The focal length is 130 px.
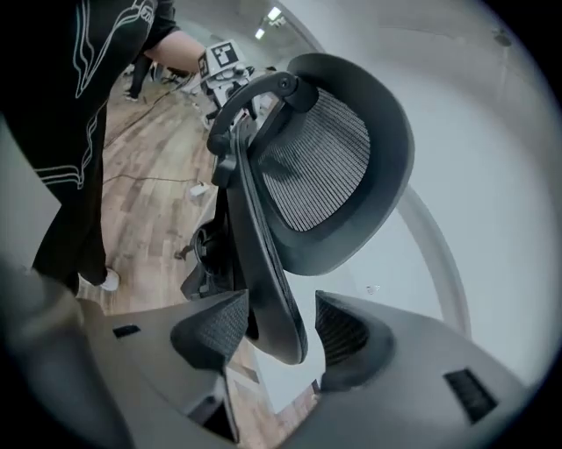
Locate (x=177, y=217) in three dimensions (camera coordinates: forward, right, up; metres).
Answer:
(0.981, -0.902, 0.063)

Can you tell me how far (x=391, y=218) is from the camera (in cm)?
79.1

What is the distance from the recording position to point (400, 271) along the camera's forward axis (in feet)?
2.210

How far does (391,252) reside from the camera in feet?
2.454

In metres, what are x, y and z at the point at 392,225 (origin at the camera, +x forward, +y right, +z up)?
(0.776, 0.787, -0.011)

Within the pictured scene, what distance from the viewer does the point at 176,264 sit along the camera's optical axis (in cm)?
84.4

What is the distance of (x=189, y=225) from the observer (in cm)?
103.2

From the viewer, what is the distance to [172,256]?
0.840 metres

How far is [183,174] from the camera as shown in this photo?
1177mm

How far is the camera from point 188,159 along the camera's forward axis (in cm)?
129.4

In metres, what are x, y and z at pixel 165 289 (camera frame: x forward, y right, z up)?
(0.701, -0.820, -0.465)

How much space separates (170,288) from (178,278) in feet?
0.327

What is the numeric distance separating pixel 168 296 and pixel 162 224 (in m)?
0.564

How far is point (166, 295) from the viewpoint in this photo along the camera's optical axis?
687mm

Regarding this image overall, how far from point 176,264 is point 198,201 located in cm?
64.8
